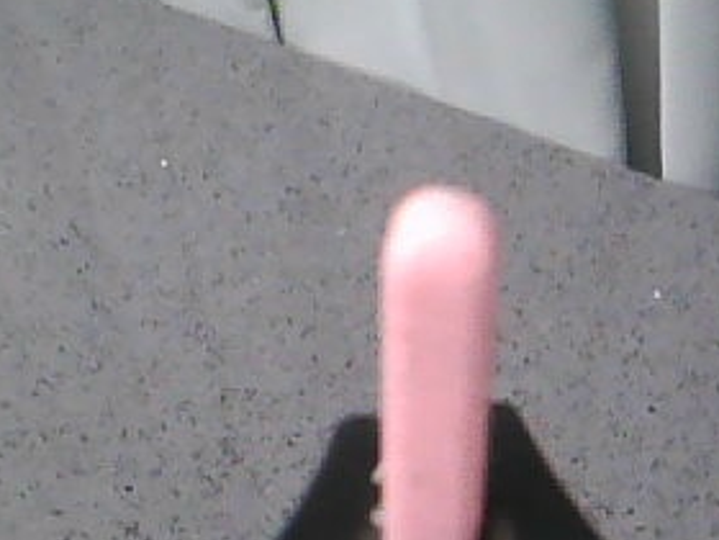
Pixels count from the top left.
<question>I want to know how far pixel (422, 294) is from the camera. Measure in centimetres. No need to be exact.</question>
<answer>8 centimetres</answer>
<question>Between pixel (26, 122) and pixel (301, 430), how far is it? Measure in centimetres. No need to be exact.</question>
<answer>24 centimetres</answer>
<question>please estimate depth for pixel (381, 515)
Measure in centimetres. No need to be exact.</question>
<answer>9 centimetres</answer>
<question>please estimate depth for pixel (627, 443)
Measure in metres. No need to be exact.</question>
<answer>0.45 metres</answer>
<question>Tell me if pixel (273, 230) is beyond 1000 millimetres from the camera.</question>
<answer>nope</answer>
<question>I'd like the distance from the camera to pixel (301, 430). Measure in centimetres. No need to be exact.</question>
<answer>47 centimetres</answer>
